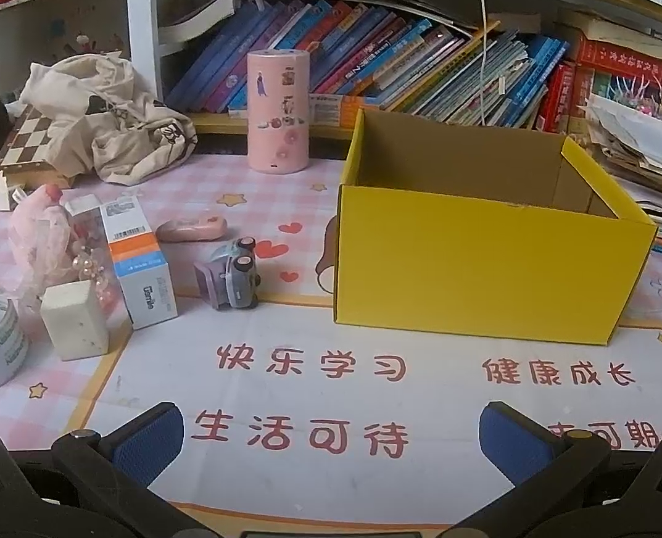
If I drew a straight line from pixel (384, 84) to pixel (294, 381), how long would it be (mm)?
541 mm.

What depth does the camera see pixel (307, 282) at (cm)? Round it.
41 cm.

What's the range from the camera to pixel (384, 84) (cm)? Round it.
69 cm.

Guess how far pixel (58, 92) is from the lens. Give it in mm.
529 mm.

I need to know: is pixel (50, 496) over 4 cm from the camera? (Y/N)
Y.

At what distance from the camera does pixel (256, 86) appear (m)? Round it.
0.56 m.

